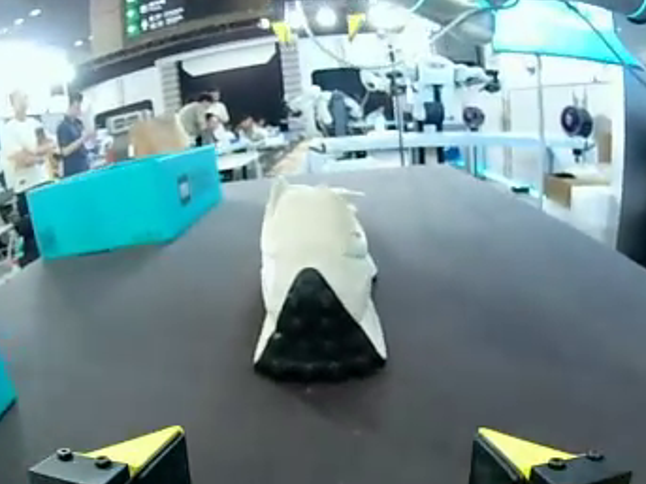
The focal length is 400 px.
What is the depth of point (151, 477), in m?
0.079
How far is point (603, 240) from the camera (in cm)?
183.6
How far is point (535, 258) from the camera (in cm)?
42.8
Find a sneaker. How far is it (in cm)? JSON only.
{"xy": [319, 285], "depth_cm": 23.2}
